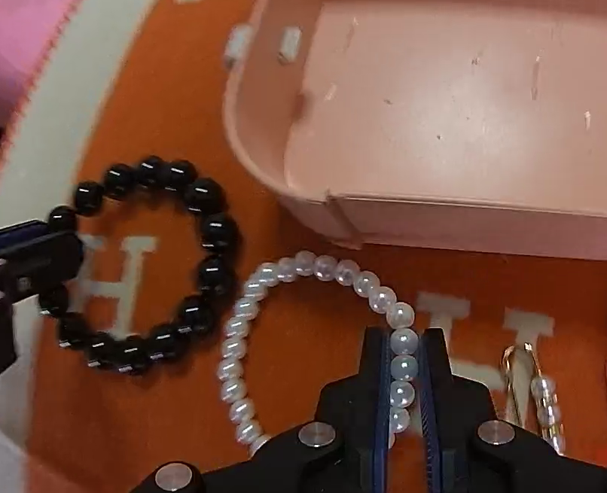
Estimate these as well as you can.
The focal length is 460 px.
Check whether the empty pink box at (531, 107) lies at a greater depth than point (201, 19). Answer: no
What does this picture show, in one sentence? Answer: Black robotic grippers are at two beaded bracelets, one black and one white, on an orange patterned cloth beside a pink container.
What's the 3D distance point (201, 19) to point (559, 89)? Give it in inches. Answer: 7.6 inches
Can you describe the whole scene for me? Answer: A pink plastic container sits on an orange and white fabric with large pale letters on it. In front of it lie a black beaded bracelet, a white pearl-like bracelet and a gold clip with pearly beads. Black gripper jaws reach in from the bottom around part of the white bracelet, and another black gripper is at the left by the black bracelet.
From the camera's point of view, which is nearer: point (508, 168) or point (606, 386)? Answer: point (606, 386)
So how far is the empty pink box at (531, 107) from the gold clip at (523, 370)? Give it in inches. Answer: 4.3 inches
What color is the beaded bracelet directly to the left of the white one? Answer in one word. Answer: Black
